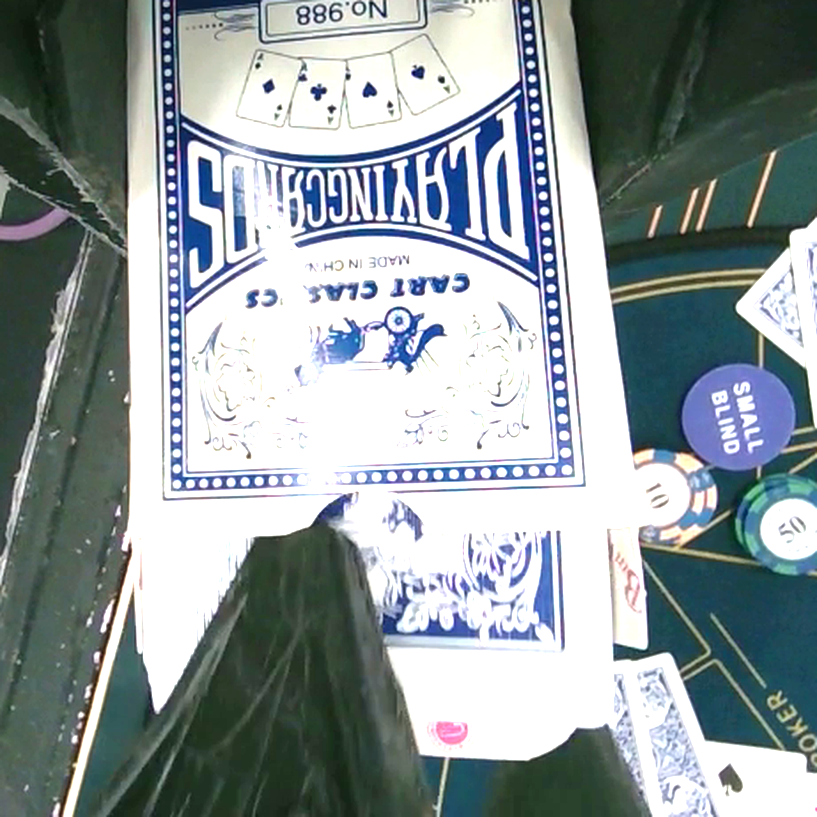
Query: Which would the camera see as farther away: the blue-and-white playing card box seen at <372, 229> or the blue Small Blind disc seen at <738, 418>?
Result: the blue Small Blind disc
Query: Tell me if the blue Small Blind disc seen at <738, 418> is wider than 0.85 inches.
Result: yep
